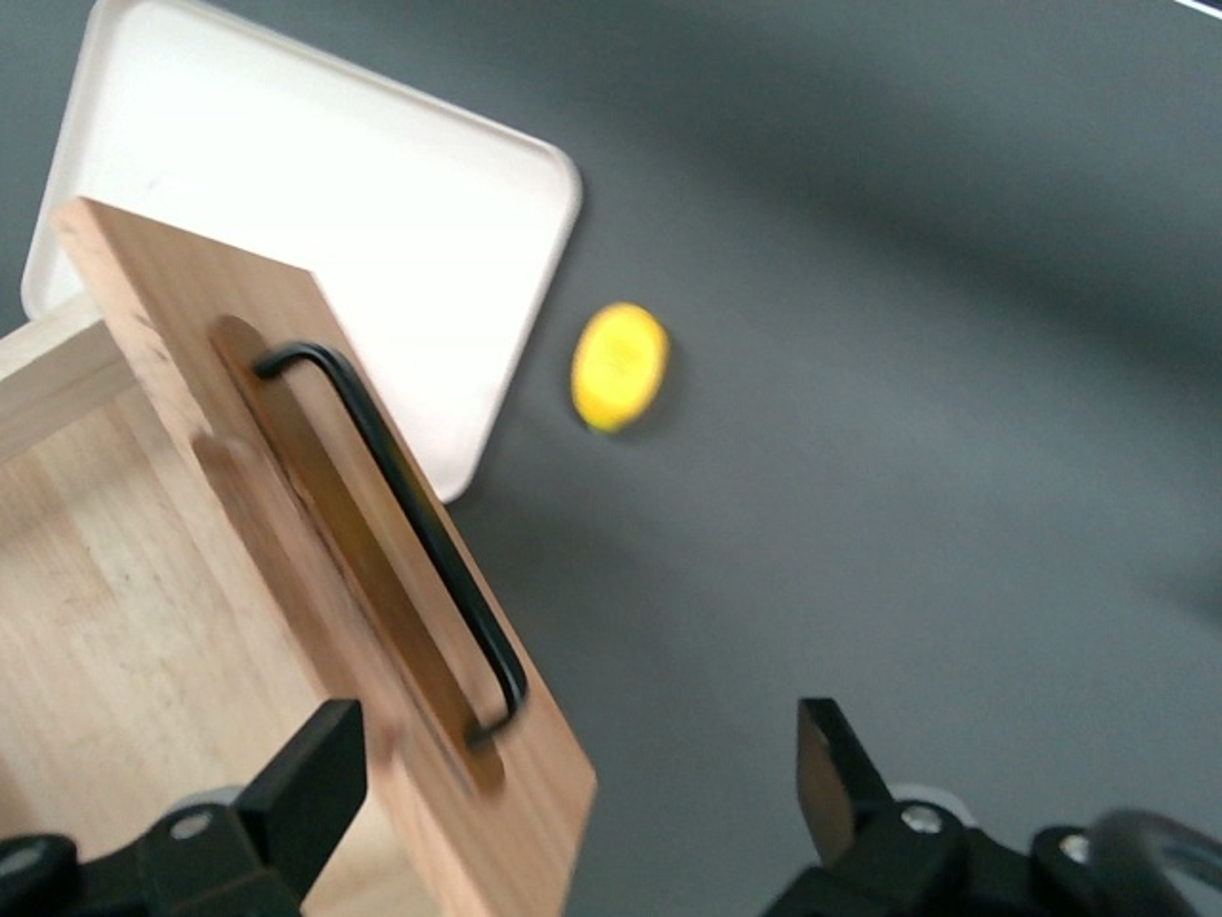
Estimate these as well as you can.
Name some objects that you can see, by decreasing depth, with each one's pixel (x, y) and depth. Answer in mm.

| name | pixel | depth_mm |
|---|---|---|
| white tray | [434, 232] | 526 |
| yellow lemon | [619, 360] | 487 |
| wooden drawer | [176, 600] | 316 |

